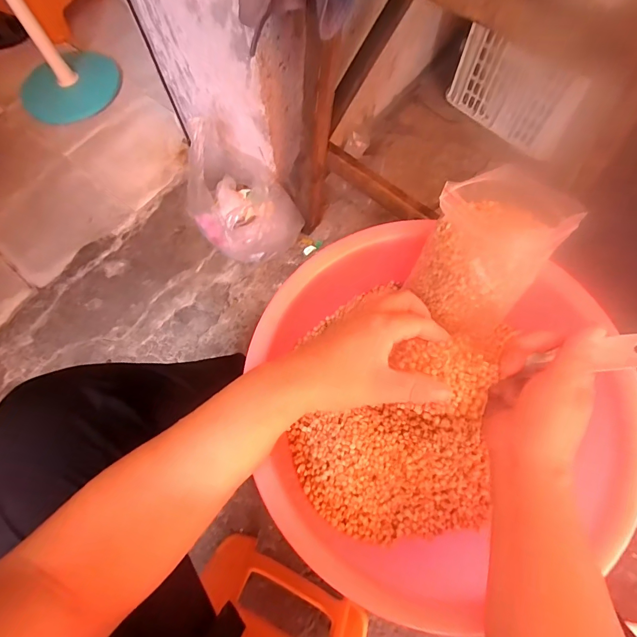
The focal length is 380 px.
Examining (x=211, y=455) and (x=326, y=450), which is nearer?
(x=211, y=455)

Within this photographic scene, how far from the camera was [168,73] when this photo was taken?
2.569ft

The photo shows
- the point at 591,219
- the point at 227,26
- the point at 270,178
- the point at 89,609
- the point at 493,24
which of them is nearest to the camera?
the point at 89,609

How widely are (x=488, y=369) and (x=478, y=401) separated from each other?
0.03 metres

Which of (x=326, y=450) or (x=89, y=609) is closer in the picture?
(x=89, y=609)

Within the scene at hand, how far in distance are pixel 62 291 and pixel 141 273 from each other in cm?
17.8

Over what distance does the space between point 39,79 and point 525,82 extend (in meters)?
1.28

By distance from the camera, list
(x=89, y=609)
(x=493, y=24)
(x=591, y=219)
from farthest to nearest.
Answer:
(x=591, y=219), (x=493, y=24), (x=89, y=609)

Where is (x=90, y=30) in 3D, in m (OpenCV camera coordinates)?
(-0.706, -0.893, 1.186)

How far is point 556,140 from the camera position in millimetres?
1010

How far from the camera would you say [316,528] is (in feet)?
1.03

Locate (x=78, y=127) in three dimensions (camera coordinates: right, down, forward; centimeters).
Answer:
(-65.4, -52.0, 104.1)

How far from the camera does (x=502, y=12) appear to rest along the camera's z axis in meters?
0.32

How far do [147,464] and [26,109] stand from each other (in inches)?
47.35

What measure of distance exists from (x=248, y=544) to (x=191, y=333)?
443 mm

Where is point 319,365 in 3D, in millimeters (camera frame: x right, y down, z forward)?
(1, 34, 279)

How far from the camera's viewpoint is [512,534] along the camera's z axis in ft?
0.84

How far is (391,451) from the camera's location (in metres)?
0.34

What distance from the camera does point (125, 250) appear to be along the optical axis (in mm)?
918

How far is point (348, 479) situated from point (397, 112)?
109.0cm

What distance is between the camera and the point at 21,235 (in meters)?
0.92

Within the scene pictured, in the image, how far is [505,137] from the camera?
108.0 cm

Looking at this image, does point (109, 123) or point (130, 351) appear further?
point (109, 123)
